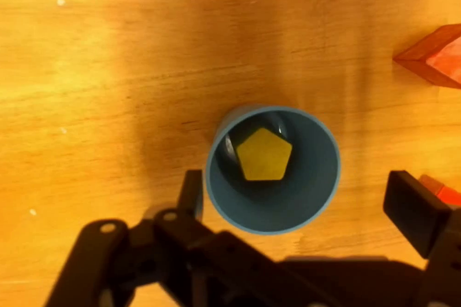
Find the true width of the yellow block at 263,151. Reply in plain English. Maybe 0.037 meters.
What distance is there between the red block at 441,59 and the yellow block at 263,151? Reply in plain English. That's roughly 0.132 meters.
